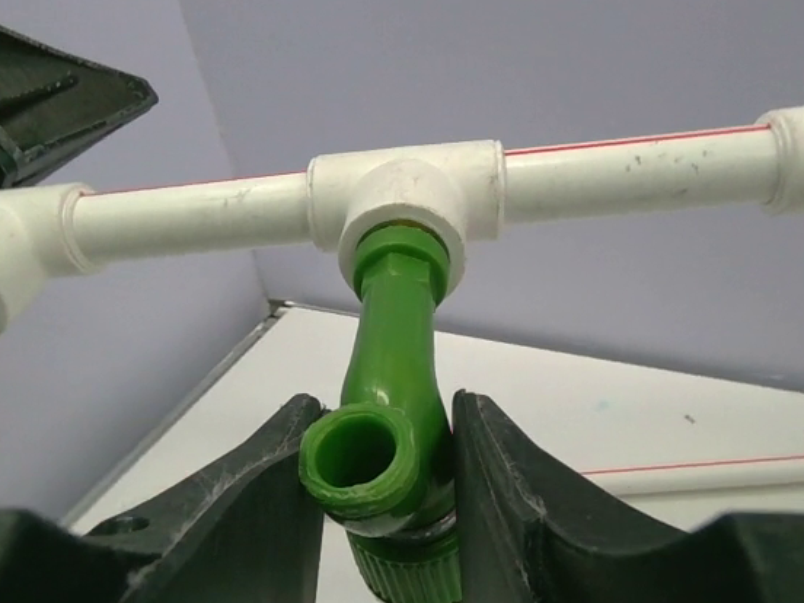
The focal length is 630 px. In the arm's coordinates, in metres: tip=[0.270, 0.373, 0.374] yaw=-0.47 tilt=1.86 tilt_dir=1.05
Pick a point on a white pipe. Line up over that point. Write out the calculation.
White pipe: at (704, 168)
Spot straight below the gripper: (390, 410)
Gap right in the image ≈ 0.101 m
Gap up in the image ≈ 0.075 m
Image right, in the arm's axes = (cos(yaw), sin(yaw)) = (cos(-0.47), sin(-0.47)) = (0.892, -0.453)
Image up, in the arm's axes = (-sin(yaw), cos(yaw)) = (0.453, 0.892)
Move = gap right · image right + gap up · image up = 0.101 · (0.892, -0.453) + 0.075 · (0.453, 0.892) = (0.124, 0.021) m
New position = tip + move = (0.270, 0.373) + (0.124, 0.021) = (0.394, 0.394) m
Length of the move = √(0.124² + 0.021²) = 0.126 m
Lined up before moving (within 0.02 m)? 0.126 ≥ 0.02, so no
